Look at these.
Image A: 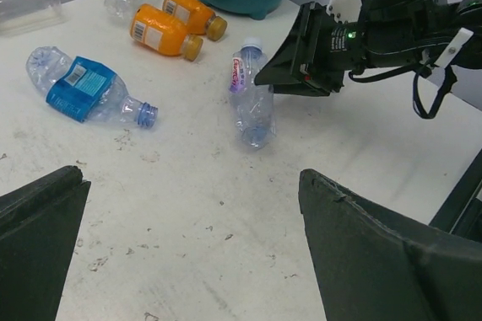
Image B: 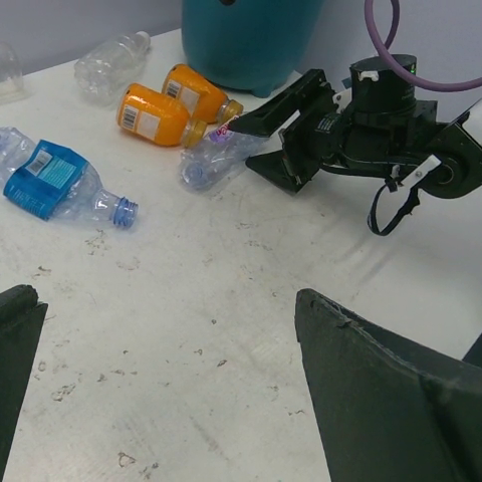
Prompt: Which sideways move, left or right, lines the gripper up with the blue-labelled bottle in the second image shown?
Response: Left.

